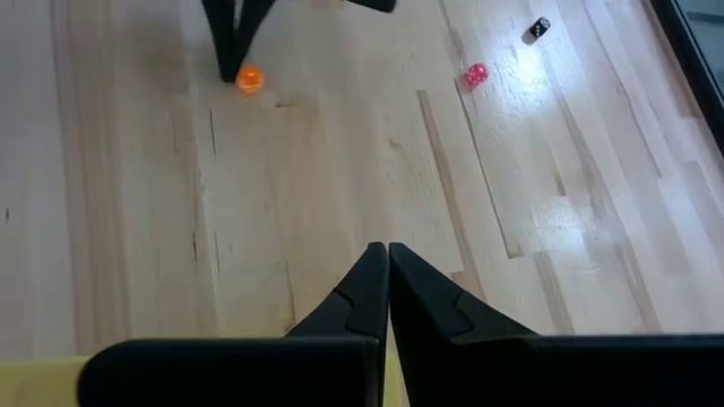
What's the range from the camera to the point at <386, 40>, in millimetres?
Estimated at 322 mm.
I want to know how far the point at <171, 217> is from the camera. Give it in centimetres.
Somewhere near 22.6 cm.
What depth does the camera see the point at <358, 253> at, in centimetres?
Its depth is about 25.8 cm.
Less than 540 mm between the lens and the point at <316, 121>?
yes
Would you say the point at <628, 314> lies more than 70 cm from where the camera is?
no
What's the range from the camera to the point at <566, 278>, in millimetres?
About 312 mm.
